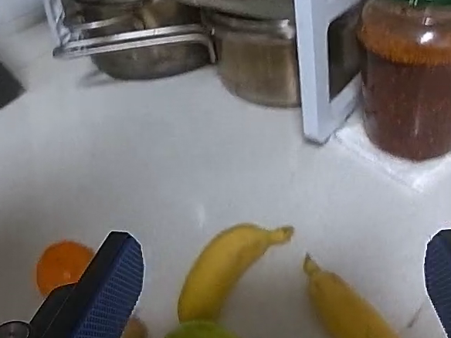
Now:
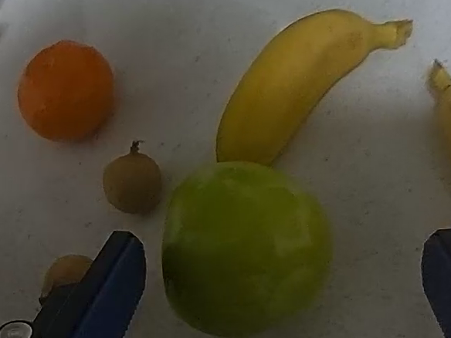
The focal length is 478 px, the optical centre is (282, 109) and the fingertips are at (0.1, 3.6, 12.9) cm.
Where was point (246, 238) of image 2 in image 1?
out of view
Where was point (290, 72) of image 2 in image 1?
[219, 265]
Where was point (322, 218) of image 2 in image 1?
out of view
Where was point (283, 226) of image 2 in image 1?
out of view
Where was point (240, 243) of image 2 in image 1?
out of view
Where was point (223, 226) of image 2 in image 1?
out of view
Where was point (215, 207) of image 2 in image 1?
out of view
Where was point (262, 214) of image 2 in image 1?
out of view
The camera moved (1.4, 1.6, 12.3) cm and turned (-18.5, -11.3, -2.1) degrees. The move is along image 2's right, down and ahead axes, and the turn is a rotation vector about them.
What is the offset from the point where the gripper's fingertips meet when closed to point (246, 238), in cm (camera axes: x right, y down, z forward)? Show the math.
Match in image 1: out of view, so can't triangulate
Depth by eye ≈ 11.5 cm
Right of the camera = (x - centre x) × depth / focal length = (246 - 282) × 11.5 / 478 = -0.9 cm
Down from the camera = (y - centre y) × depth / focal length = (238 - 109) × 11.5 / 478 = 3.1 cm
From the fingertips = (right, down, depth) - fingertips = (-0.9, 3.1, 11.5) - (0.1, 3.6, 12.9) = (-1.0, -0.5, -1.4) cm
Between the fingers? yes
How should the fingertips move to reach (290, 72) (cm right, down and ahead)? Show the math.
Match in image 1: (219, 265)
Lens distortion: too large to triangulate
Depth by eye ≈ 17.7 cm
Right of the camera = (x - centre x) × depth / focal length = (290 - 282) × 17.7 / 478 = 0.3 cm
Down from the camera = (y - centre y) × depth / focal length = (72 - 109) × 17.7 / 478 = -1.4 cm
From the fingertips = (right, down, depth) - fingertips = (0.3, -1.4, 17.7) - (0.1, 3.6, 12.9) = (0.2, -5.0, 4.8) cm
Between the fingers? no
